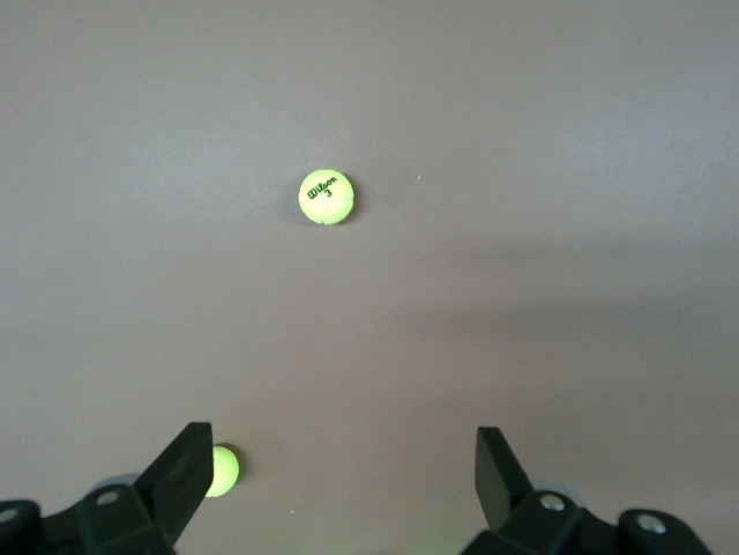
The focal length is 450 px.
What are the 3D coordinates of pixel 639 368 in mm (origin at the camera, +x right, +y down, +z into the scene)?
(378, 122, 632)

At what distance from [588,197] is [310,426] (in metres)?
0.502

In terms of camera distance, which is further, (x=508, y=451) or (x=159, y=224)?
(x=159, y=224)

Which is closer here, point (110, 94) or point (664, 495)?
point (110, 94)

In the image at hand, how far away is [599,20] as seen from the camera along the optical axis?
0.556m

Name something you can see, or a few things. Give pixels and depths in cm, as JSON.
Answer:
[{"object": "table", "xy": [348, 468], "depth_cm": 66.4}]

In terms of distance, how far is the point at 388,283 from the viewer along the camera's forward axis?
2.022 ft

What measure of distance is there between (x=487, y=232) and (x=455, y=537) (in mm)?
464

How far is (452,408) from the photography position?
2.117 feet

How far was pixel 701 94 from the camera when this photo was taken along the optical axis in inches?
22.41

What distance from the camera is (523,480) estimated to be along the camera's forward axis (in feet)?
0.381

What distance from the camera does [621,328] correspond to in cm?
62.2

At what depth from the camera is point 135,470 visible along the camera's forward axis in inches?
26.39

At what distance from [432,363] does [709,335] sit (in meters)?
0.391

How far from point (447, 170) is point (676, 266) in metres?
0.341

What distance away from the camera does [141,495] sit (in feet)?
0.384

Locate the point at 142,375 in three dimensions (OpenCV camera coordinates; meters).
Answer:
(-0.334, 0.134, 0.644)

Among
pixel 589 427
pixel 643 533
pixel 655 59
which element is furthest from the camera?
pixel 589 427
